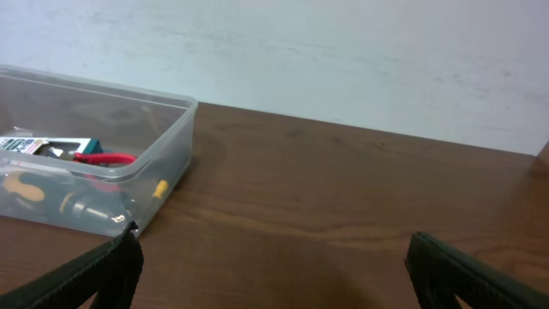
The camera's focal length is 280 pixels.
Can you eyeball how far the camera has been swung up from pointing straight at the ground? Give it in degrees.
59 deg

